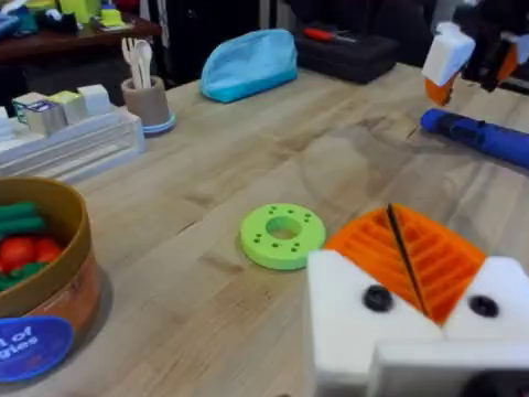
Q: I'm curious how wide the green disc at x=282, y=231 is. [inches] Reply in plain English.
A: Measured across, the green disc at x=282, y=231 comes to 3.4 inches.
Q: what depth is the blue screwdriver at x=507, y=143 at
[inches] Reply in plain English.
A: The range from the camera to the blue screwdriver at x=507, y=143 is 22.6 inches.
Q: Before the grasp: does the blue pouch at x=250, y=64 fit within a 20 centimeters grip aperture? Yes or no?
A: Yes.
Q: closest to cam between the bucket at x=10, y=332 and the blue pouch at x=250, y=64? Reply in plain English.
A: The bucket at x=10, y=332 and the blue pouch at x=250, y=64 differ in depth, and the closer of them is the bucket.
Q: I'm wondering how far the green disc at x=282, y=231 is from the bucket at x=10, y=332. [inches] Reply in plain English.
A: The actual distance between the bucket at x=10, y=332 and the green disc at x=282, y=231 is close to 9.9 inches.
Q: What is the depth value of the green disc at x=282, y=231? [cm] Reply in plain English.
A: The estimated depth of the green disc at x=282, y=231 from the camera is 43.2 centimeters.
